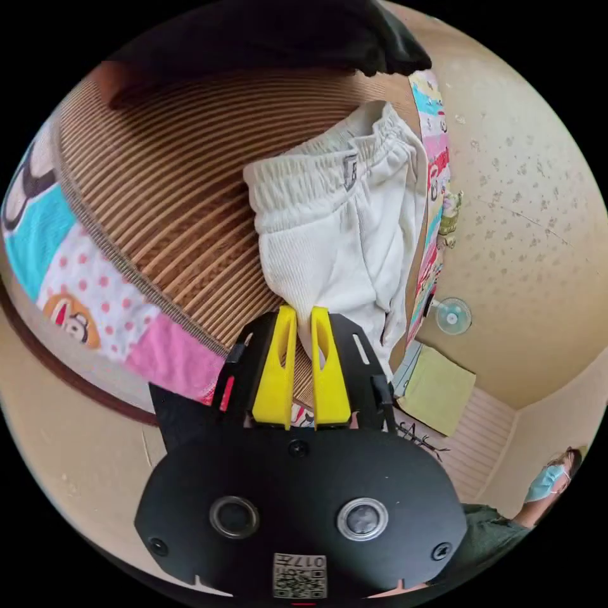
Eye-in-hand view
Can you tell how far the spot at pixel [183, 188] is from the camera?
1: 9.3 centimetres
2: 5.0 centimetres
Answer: 1
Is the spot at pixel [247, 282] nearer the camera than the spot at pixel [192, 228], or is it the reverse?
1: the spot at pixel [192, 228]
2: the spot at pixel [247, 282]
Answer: 1
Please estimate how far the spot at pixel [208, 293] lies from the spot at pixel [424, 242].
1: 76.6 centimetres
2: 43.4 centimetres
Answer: 1
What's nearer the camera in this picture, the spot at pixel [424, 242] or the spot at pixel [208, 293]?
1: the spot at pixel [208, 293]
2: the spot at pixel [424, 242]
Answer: 1
